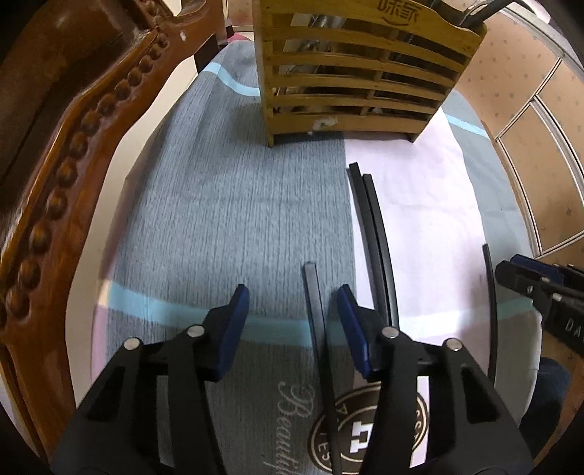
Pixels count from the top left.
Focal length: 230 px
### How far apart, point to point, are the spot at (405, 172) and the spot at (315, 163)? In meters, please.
0.075 m

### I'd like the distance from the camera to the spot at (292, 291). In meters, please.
0.127 m

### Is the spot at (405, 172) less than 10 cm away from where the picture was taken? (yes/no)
no

